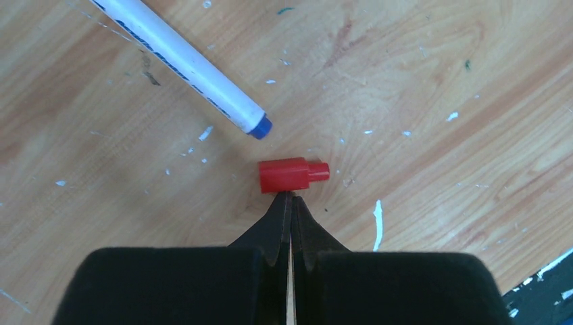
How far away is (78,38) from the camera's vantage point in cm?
11.6

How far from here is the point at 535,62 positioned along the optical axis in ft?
0.489

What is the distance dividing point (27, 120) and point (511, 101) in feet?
0.764

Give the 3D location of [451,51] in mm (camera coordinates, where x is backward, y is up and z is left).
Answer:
(-141, 55, -78)

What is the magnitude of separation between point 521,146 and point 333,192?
11.2cm

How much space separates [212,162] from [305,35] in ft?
0.237

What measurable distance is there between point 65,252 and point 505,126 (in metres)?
0.239

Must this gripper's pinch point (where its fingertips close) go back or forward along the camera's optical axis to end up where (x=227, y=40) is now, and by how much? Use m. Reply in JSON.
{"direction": "back", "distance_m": 0.025}

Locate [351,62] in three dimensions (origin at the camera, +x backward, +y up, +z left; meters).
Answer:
(-0.135, 0.048, -0.028)

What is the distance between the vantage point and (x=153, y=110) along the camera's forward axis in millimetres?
129

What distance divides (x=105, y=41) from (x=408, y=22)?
132 millimetres

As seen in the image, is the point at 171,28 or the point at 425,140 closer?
the point at 171,28

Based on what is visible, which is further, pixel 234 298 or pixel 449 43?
pixel 449 43

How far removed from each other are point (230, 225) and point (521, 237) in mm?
184

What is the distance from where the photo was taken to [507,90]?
0.497 ft

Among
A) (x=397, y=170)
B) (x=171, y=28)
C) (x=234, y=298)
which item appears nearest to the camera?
(x=234, y=298)

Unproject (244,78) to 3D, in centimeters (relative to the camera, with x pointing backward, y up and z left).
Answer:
(-13.0, 3.9, 2.1)

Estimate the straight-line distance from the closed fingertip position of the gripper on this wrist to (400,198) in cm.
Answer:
6.3

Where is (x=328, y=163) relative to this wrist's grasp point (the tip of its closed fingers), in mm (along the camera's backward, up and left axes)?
(0, 19, -19)

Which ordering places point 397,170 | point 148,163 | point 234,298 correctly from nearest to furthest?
1. point 234,298
2. point 148,163
3. point 397,170

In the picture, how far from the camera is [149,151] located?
13.4 cm

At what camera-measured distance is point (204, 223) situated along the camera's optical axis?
15.0 cm

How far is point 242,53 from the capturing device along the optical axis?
0.417 ft

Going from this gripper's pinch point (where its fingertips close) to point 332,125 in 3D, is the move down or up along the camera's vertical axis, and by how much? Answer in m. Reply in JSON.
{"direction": "up", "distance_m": 0.038}

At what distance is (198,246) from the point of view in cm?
15.8

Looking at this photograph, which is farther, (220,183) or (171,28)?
(220,183)

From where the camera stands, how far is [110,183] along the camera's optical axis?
136 mm
